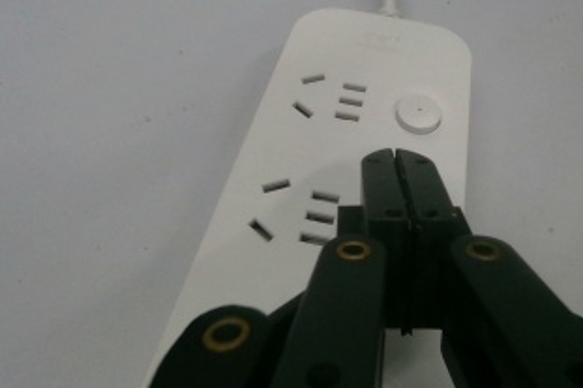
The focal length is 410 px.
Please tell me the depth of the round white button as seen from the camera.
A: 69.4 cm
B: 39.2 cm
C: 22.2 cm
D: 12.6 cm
D
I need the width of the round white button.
1.4 cm.
